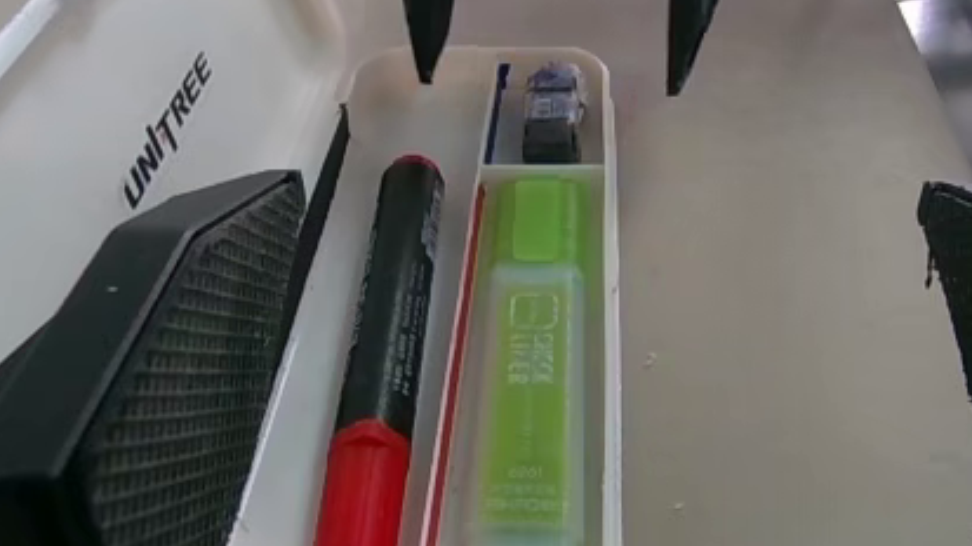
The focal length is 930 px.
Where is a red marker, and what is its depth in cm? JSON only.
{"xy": [356, 535], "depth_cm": 19.0}
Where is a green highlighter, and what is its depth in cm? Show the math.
Position in the image: (530, 464)
Endpoints: (483, 379), (582, 380)
Size in pixels = √((582 − 483)² + (380 − 379)²) = 99 px
Real size ≈ 2.3 cm
Depth = focal length × real size / size in pixels = 930 × 2.3 / 99 = 21.6 cm
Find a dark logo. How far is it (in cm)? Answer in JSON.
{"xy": [163, 132], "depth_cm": 21.4}
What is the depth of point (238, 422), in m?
0.082
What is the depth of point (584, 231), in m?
0.252
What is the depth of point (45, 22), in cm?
17.8
